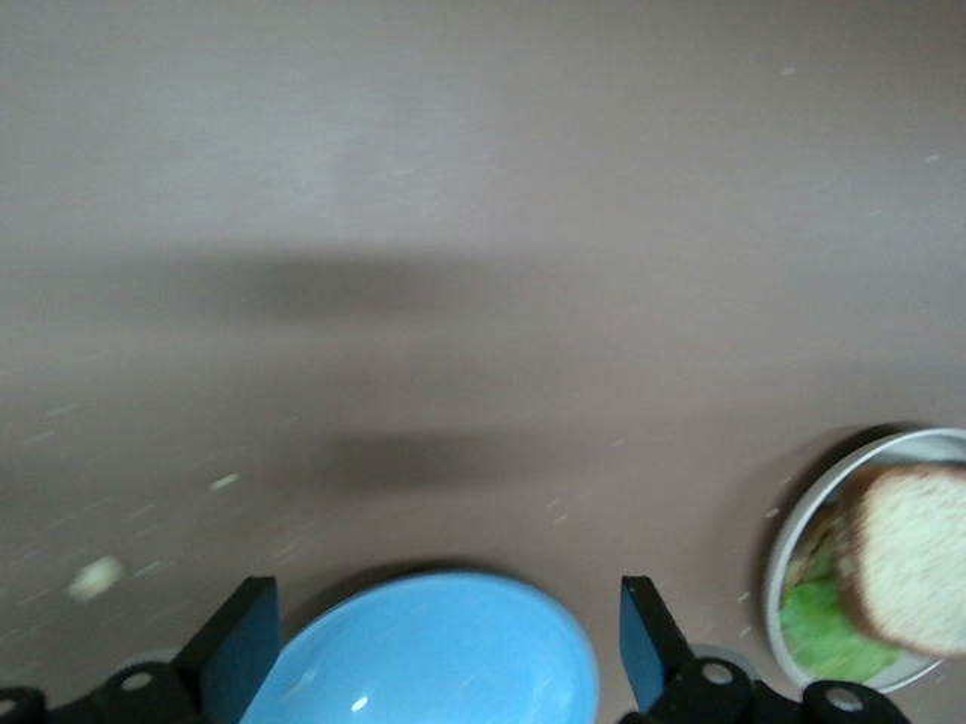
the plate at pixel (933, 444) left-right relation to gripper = Right
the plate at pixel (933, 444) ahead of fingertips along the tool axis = 22.7cm
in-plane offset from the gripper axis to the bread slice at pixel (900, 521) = Right by 27.1cm / down by 5.2cm
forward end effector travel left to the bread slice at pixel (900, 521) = 19.9cm
